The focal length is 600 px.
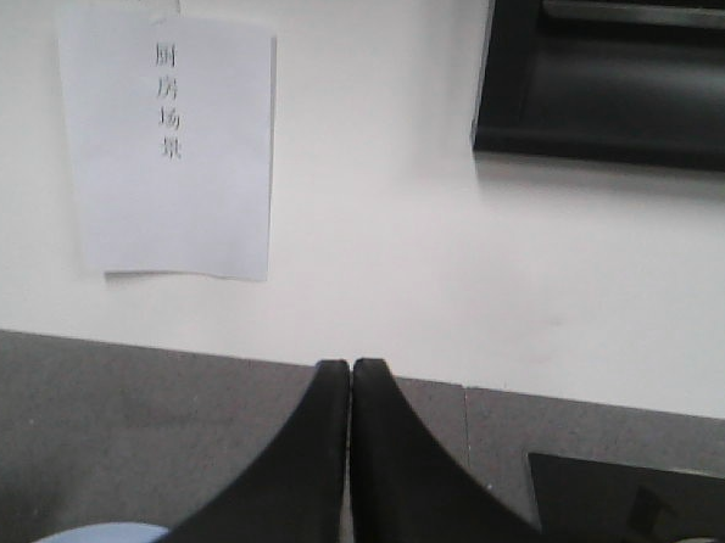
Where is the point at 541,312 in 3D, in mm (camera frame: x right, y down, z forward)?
(201, 46, 685)

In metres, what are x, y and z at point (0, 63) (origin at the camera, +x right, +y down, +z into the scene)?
(-0.382, -0.220, 0.640)

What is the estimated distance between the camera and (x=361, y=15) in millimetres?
583

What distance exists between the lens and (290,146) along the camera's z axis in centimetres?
64.4

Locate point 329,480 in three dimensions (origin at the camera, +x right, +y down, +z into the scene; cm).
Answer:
(-0.4, 2.6, 7.7)

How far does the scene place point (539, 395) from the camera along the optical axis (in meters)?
0.72

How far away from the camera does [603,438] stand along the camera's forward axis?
26.10 inches

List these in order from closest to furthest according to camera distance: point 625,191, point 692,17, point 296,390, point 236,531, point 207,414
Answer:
point 236,531
point 692,17
point 625,191
point 207,414
point 296,390

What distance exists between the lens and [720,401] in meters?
0.70

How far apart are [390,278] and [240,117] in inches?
9.50

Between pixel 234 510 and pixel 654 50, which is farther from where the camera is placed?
pixel 654 50

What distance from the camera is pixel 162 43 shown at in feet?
1.98

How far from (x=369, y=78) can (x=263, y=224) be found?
201mm

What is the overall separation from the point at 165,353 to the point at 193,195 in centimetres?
21.5

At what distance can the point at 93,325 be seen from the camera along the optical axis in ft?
2.53

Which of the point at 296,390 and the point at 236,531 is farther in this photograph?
the point at 296,390

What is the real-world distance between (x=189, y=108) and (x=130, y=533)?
0.40m

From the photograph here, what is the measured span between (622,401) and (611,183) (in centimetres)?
26.1

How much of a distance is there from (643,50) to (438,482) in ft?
1.83

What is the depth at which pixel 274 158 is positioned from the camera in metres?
0.65

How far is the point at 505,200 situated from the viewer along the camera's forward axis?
639mm

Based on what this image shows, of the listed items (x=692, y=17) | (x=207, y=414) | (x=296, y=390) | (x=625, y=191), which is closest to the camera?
(x=692, y=17)

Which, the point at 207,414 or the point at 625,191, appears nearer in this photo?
the point at 625,191
